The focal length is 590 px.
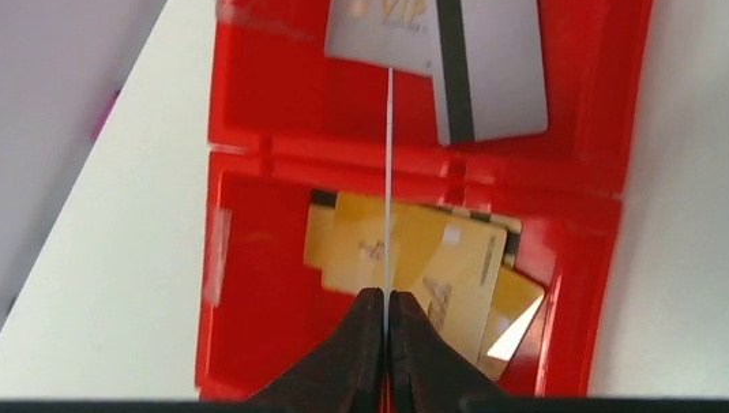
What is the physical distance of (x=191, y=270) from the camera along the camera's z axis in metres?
0.398

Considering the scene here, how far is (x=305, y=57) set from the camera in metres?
0.308

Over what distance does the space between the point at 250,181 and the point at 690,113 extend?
0.661 ft

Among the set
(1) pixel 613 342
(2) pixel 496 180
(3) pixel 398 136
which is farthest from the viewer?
(3) pixel 398 136

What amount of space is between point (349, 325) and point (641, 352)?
0.674ft

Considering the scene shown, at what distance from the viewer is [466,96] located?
0.930ft

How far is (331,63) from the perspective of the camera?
1.052 feet

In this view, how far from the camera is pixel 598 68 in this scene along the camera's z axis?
0.729 feet

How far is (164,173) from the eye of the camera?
1.321ft

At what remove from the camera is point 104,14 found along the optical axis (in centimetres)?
38.0

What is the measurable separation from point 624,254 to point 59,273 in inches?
16.07

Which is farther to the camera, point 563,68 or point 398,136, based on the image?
point 398,136

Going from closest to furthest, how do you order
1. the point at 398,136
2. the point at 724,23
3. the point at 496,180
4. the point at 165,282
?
1. the point at 496,180
2. the point at 724,23
3. the point at 398,136
4. the point at 165,282

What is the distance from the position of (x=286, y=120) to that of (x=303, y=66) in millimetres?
30

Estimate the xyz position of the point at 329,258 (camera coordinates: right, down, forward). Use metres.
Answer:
(-0.019, 0.029, 0.332)

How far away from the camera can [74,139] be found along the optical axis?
43.5 cm

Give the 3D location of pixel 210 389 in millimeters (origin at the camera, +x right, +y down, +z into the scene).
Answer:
(-74, 89, 288)

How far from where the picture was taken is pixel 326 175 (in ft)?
0.804

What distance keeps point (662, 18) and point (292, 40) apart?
17.1cm

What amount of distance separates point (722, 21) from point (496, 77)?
0.097m

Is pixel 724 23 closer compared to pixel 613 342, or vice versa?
pixel 724 23

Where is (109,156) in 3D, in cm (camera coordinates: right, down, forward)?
(-17.8, -3.5, 42.6)

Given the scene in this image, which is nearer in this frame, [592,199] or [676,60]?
[592,199]
